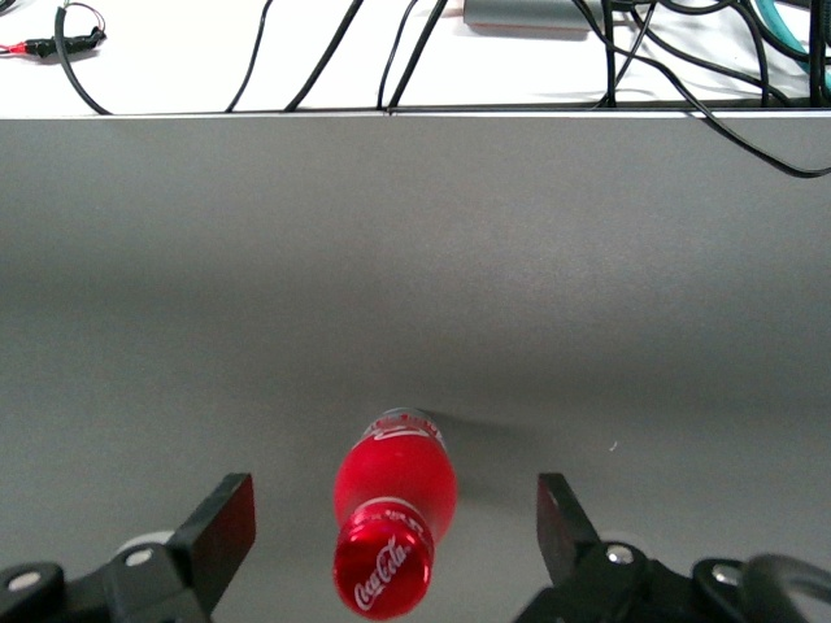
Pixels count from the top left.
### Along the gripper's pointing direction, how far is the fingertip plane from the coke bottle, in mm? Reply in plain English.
Counting only the direction the gripper points, the coke bottle is ahead of the jaw tips by 29 millimetres.

